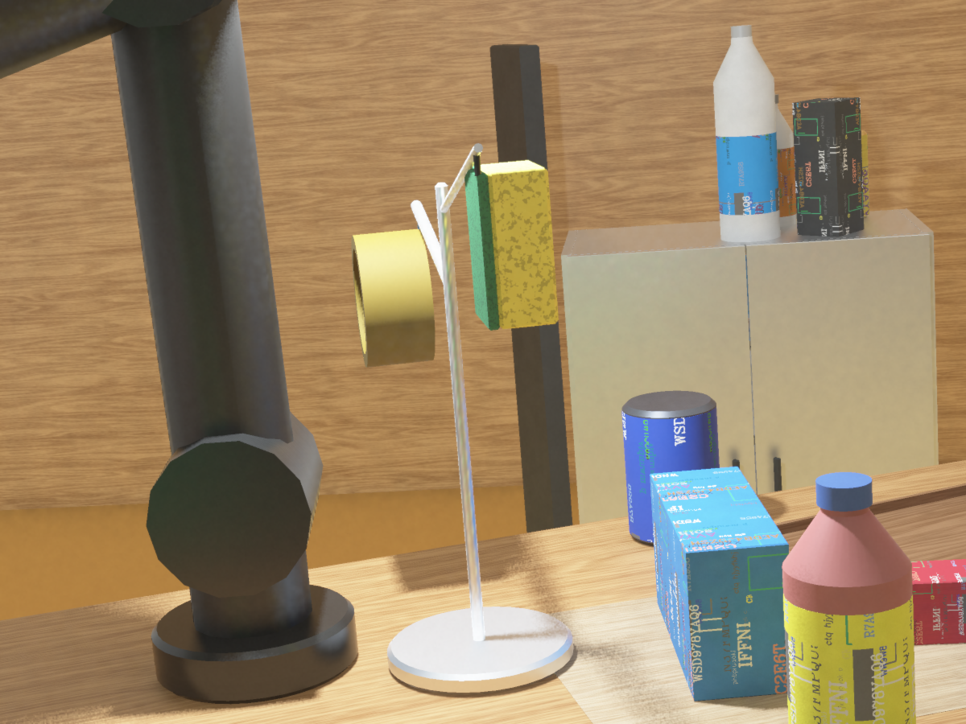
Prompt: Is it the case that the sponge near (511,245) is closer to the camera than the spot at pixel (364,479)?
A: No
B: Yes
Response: B: Yes

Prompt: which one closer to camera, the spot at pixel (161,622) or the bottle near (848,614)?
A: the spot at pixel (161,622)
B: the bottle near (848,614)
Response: B: the bottle near (848,614)

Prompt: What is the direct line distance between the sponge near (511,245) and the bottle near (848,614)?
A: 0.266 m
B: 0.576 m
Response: A: 0.266 m

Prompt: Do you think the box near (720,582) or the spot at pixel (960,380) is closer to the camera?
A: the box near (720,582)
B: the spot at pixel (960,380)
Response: A: the box near (720,582)

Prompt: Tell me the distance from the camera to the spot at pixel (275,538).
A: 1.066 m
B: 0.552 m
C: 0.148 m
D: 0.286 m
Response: A: 1.066 m

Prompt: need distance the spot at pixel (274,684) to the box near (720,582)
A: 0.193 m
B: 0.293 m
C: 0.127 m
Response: B: 0.293 m

